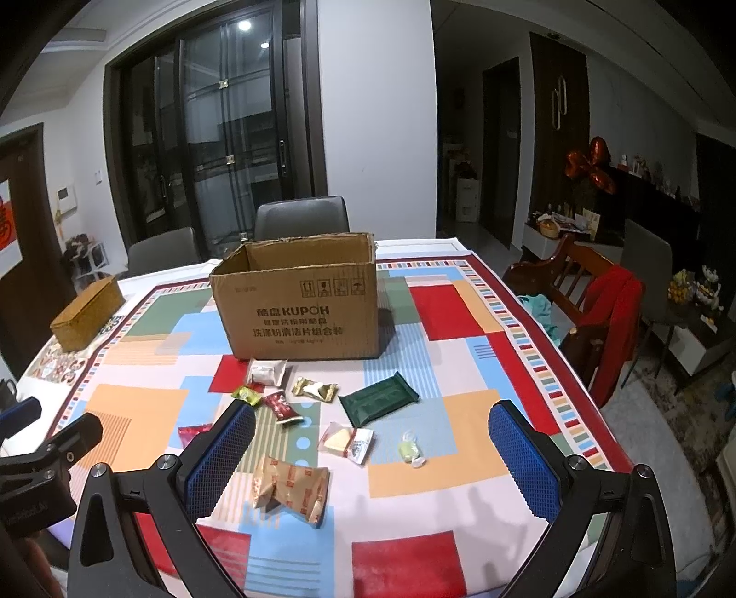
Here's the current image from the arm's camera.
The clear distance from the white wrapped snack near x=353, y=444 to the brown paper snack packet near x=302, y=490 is 3 centimeters.
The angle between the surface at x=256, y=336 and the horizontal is 89°.
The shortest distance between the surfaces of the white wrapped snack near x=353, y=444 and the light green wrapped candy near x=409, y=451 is 3 centimeters.
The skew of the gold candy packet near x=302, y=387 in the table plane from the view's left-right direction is 16°.
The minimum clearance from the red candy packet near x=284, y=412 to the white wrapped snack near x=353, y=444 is 3 centimeters.
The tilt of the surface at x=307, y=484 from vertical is 46°.
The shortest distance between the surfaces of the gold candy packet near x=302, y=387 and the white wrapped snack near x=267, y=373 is 2 centimeters.
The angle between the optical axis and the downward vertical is 59°.
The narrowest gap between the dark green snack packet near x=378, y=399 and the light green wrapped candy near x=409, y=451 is 4 centimeters.
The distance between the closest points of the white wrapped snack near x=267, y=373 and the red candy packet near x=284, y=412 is 2 centimeters.
